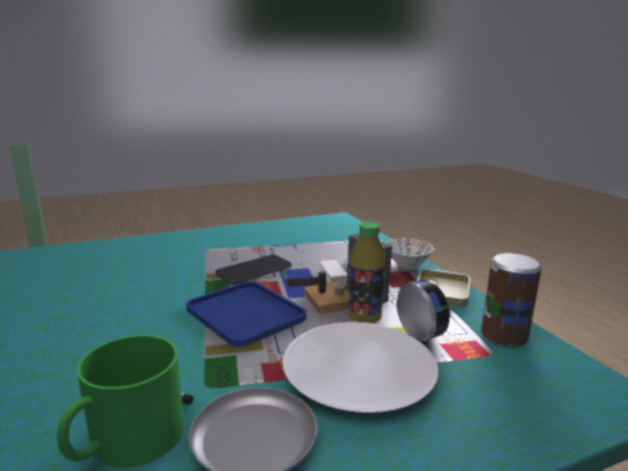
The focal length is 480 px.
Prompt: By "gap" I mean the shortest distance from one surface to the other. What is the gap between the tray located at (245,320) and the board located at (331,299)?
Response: About 2 centimeters.

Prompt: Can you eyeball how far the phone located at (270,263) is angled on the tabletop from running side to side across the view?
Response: About 40 degrees.

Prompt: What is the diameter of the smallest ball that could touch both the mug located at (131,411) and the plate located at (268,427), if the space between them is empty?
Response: About 1 centimeter.

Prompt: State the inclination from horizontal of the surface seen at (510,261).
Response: About 2 degrees.

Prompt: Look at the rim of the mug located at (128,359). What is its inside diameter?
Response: About 9 centimeters.

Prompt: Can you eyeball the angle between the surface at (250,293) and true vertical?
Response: About 89 degrees.

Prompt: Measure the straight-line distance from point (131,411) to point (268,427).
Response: About 15 centimeters.

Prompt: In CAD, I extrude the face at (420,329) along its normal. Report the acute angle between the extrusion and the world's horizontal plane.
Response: About 0 degrees.

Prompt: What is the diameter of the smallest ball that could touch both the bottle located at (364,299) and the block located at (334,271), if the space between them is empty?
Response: About 8 centimeters.

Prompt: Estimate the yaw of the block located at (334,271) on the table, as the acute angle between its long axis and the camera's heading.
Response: About 15 degrees.

